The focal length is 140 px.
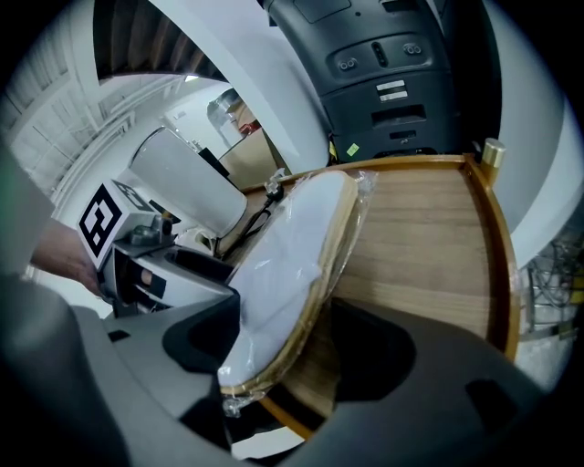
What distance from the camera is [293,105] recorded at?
1.659ft

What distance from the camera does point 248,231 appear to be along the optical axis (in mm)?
248

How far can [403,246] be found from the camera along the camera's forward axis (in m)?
0.10

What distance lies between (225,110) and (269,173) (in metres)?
1.34

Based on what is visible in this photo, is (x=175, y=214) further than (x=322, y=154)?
No

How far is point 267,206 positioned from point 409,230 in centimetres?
21.6

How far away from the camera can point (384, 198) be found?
0.13 m

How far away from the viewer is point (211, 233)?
295 millimetres

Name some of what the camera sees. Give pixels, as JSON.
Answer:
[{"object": "slippers", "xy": [288, 255]}]

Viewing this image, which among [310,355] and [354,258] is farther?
[354,258]

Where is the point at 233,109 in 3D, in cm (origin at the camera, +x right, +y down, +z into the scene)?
(-44.2, -103.6, 88.8)

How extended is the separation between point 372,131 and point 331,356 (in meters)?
0.67

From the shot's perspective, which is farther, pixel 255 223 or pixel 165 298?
pixel 255 223

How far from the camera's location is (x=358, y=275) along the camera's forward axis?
0.11 metres

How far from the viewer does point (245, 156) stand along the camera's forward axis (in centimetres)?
66.9

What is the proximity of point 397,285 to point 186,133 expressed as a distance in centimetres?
369.0

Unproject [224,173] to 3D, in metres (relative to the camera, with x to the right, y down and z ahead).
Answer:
(-0.260, -0.254, 0.536)

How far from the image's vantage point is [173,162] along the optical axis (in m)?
0.20
